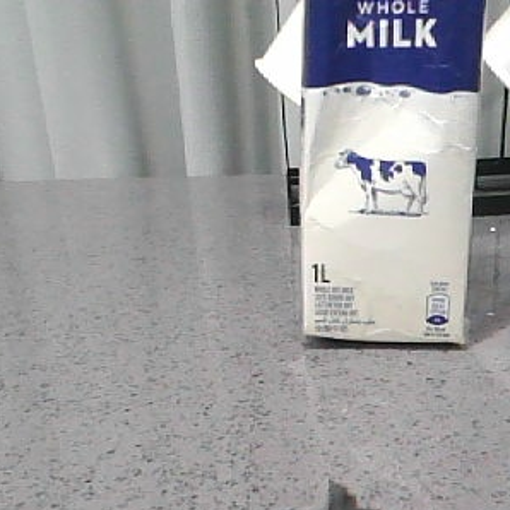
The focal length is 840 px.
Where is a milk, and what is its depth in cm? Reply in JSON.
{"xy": [391, 94], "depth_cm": 33.5}
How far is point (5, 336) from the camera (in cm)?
41.7
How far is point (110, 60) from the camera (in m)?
0.722
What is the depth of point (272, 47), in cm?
53.9
